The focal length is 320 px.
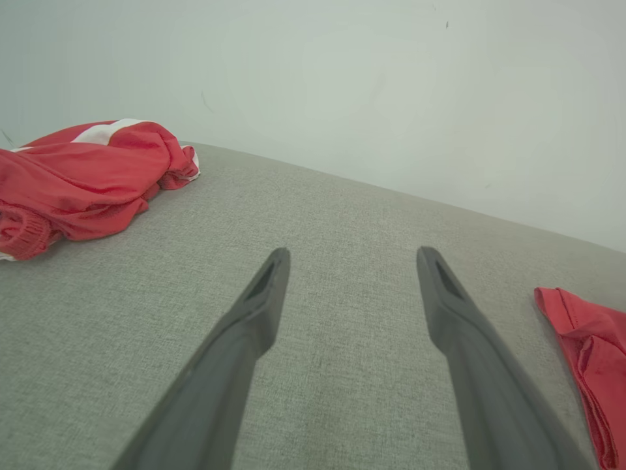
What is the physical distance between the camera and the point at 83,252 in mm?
257

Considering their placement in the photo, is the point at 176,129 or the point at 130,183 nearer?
the point at 130,183

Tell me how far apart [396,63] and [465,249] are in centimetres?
37.7

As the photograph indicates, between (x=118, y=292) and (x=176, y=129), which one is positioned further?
(x=176, y=129)

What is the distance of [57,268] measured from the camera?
0.793 ft

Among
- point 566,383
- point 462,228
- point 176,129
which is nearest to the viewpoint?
point 566,383

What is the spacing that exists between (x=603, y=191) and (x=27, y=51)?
3.829 ft

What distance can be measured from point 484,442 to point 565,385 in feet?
0.733

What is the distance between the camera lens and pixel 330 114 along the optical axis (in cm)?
60.6

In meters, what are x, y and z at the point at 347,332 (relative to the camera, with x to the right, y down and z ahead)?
(0.025, 0.070, 0.221)

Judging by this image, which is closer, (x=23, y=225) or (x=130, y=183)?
(x=23, y=225)

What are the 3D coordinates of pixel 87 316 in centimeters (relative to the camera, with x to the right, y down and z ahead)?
(-14.3, 5.2, 21.2)

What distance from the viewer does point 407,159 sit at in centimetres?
61.7

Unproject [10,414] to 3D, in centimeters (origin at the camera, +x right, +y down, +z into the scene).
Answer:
(-15.4, 9.1, 16.5)

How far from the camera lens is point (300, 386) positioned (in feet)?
0.619

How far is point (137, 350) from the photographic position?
0.198 meters

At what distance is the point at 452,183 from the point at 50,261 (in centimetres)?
61.8

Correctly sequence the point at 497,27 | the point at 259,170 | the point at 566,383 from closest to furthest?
the point at 566,383
the point at 259,170
the point at 497,27

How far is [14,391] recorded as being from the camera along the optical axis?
0.174 m

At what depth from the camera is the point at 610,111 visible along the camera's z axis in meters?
0.501

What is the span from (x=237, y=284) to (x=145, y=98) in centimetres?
57.5

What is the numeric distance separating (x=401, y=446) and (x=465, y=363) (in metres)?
0.135

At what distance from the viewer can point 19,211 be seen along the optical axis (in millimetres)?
233
